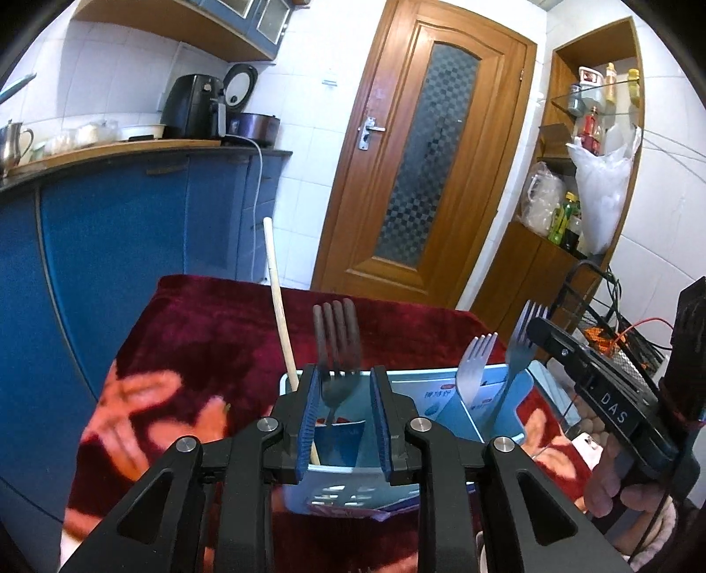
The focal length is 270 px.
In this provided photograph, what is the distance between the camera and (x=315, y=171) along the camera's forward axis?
4.273 feet

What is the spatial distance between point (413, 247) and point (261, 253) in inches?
32.65

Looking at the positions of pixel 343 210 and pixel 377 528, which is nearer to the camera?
pixel 377 528

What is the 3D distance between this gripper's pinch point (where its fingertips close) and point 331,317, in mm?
28

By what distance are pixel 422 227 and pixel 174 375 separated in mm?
1351

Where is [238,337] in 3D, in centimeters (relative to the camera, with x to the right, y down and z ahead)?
(-13.0, 4.3, 30.6)

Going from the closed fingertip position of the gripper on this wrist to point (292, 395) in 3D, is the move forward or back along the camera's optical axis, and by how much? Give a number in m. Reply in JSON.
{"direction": "back", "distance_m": 0.032}

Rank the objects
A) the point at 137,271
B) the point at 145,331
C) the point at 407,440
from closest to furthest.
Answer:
1. the point at 407,440
2. the point at 145,331
3. the point at 137,271

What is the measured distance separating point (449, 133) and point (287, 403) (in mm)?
1437

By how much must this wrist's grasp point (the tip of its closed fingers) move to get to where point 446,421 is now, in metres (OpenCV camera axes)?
(0.079, 0.060, 0.060)

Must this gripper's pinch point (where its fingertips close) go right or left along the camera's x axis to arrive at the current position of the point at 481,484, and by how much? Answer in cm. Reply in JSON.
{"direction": "right", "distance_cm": 4.1}

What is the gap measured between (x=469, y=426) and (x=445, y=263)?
1373 mm

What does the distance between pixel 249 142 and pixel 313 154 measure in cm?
42.0

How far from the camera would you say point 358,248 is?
1.45m

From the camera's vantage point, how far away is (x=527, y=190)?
0.99 metres

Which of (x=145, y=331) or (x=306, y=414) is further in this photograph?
(x=145, y=331)

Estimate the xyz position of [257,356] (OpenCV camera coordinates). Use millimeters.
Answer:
(-100, 61, 288)

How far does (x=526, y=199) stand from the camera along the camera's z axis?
1.01 meters

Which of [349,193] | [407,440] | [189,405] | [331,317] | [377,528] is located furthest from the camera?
[349,193]

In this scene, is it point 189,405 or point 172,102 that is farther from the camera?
point 172,102

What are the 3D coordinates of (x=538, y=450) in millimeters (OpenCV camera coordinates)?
(252, 196, 253)

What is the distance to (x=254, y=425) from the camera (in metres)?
0.08

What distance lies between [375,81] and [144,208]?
3.861ft

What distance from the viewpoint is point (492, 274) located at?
1228 millimetres

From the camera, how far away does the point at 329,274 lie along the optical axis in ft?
5.05

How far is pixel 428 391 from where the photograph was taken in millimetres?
178

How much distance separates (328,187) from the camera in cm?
133.5
